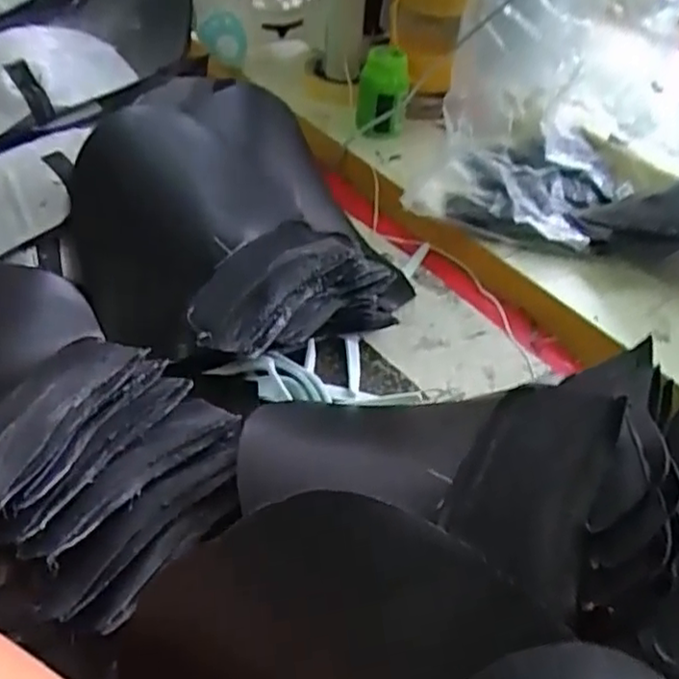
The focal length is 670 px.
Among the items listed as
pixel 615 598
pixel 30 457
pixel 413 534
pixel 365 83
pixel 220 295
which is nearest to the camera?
pixel 615 598

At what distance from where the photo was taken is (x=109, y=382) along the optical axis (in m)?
0.367

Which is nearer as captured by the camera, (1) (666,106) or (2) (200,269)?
(2) (200,269)

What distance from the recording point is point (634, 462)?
10.45 inches

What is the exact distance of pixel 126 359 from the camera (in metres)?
0.382

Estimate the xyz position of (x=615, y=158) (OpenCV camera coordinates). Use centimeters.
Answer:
(24.2, -15.9, 59.0)

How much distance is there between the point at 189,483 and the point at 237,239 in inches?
7.54

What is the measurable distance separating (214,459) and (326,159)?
0.364 meters

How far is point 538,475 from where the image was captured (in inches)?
11.02

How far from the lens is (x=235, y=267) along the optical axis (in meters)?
0.457

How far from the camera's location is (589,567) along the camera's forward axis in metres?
0.258

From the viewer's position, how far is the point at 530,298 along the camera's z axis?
1.759 ft

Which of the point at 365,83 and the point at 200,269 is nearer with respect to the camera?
the point at 200,269

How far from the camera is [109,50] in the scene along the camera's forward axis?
0.503 m

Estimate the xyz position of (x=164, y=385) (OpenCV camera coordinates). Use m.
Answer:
(-0.101, 0.026, 0.388)

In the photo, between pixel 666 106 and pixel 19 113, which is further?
pixel 666 106

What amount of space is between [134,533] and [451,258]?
35.4cm

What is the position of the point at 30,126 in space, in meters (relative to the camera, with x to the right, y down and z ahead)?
(-0.206, -0.142, 0.447)

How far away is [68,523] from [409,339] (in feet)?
0.909

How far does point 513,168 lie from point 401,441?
0.298 metres

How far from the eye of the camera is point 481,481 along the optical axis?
0.295 metres

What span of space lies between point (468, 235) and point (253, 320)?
21.7 centimetres

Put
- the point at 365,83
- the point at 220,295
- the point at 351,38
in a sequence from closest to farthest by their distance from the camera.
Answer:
the point at 220,295 < the point at 365,83 < the point at 351,38
